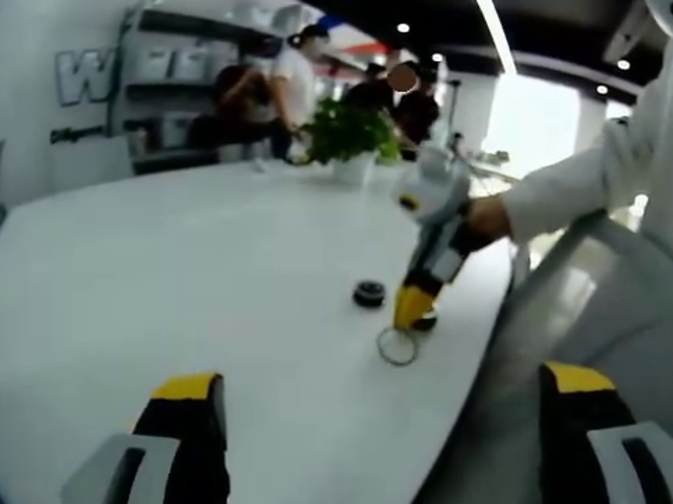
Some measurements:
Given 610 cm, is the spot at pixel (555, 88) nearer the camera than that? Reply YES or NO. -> YES
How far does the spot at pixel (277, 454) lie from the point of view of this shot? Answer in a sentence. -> Its depth is about 18.0 cm.
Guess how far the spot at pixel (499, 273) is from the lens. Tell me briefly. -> Close to 48.7 cm.
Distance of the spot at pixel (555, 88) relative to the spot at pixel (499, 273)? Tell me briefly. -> Straight line: 551.3 cm.
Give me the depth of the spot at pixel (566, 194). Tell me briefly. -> Roughly 26.7 cm.
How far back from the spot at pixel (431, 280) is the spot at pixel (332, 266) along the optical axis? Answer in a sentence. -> It's 17.4 cm farther away.
